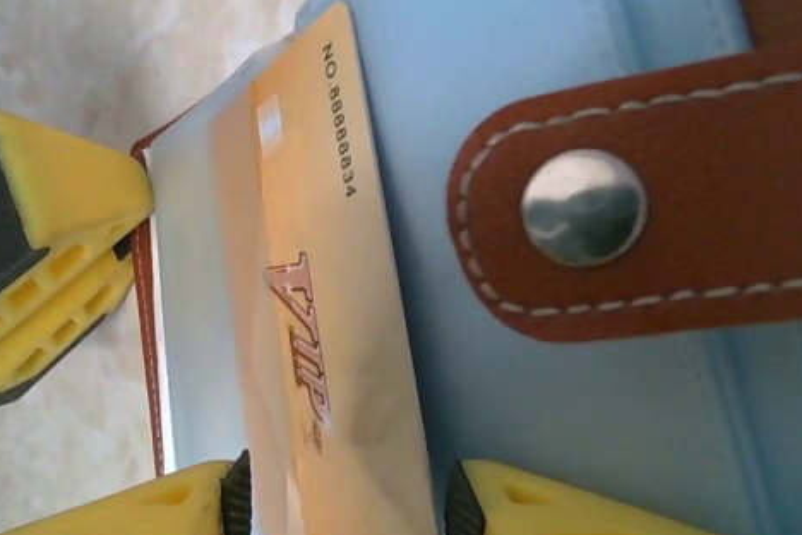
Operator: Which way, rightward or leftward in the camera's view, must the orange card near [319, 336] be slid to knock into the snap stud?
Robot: rightward
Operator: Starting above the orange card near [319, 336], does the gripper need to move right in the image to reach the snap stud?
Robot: yes
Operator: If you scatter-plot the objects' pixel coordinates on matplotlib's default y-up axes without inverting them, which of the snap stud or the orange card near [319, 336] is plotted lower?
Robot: the snap stud
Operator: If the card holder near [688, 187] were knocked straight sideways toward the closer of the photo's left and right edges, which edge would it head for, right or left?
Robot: right
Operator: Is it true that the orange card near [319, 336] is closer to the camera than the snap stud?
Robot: no
